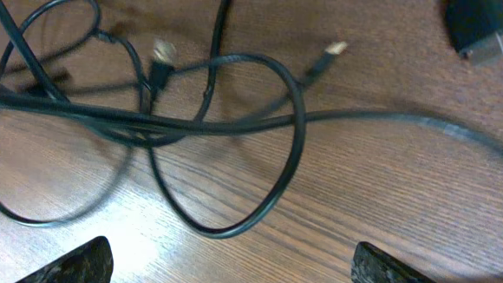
Input: TCP to the plug at column 478, row 21, side/vertical/depth components? Answer in a sentence.
Output: My fingers reach the plug at column 478, row 21 once I move 11.7 centimeters right, 7.4 centimeters up and 7.8 centimeters forward.
